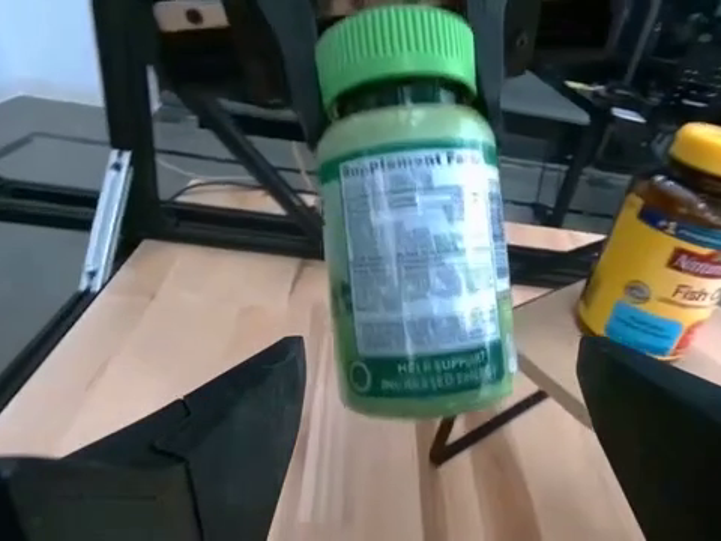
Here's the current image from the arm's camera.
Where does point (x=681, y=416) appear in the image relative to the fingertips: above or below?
below

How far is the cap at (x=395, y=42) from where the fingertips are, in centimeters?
8.3cm

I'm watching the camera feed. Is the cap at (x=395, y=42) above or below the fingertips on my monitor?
above

